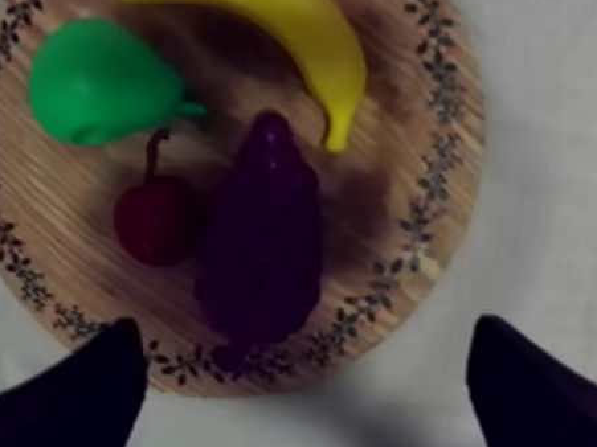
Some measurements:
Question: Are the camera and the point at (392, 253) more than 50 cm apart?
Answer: no

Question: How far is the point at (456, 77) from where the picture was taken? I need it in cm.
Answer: 24.0 cm

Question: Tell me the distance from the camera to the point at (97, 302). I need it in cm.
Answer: 29.1 cm

